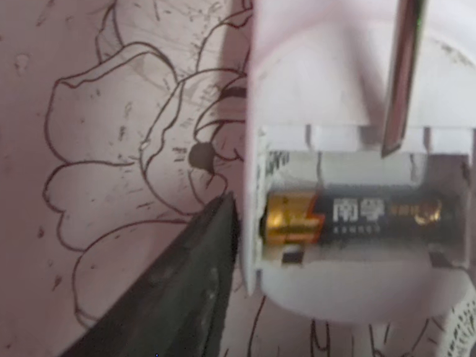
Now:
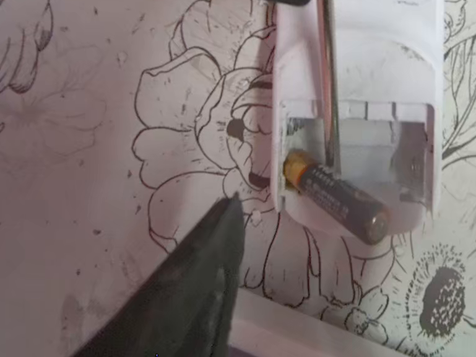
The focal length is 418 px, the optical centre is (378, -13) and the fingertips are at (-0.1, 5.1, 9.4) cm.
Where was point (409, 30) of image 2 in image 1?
[452, 23]
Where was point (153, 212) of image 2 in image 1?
[81, 284]
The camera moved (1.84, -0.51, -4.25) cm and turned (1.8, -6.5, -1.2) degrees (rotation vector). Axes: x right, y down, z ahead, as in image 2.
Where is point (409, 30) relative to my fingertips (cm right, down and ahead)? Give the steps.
In image 1: (452, 23)
Lens distortion: small
Corrected for the turn = (452, 23) rotated by (-1.8, 6.5, 1.2) degrees = (502, 40)
Parallax in x = 502 - 409 = 93 px
Pixels from centre = 502 - 378 = 124 px
Depth = (focal length * move right - pixels from centre * move ahead) / parallax = (418 * 1.84 - 124 * (-4.25)) / 93 = (769.12 - (-527)) / 93 = 1296.12 / 93 = 13.9 cm
Right of the camera = (x - centre x) * depth / focal length = (409 - 378) * 13.9 / 418 = 1.0 cm
Down from the camera = (y - centre y) * depth / focal length = (30 - (-13)) * 13.9 / 418 = 1.4 cm
Offset = (right, down, depth) - fingertips = (1.0, 1.4, 13.9) - (-0.1, 5.1, 9.4) = (1.1, -3.7, 4.5) cm
Between the fingers? no
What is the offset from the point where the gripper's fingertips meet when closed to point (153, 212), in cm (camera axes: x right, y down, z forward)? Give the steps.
In image 1: (81, 284)
Lens distortion: small
Corrected for the turn = (81, 284) rotated by (-1.8, 6.5, 1.2) degrees = (136, 277)
Parallax in y = 277 - 212 = 65 px
Pixels from centre = 277 - (-13) = 290 px
Depth = (focal length * move down - pixels from centre * move ahead) / parallax = (418 * (-0.51) - 290 * (-4.25)) / 65 = (-213.18 - (-1232.5)) / 65 = 1019.32 / 65 = 15.7 cm
Right of the camera ~ -8.4 cm
Down from the camera ~ 7.9 cm
Offset = (right, down, depth) - fingertips = (-8.4, 7.9, 15.7) - (-0.1, 5.1, 9.4) = (-8.3, 2.8, 6.3) cm
Between the fingers? no
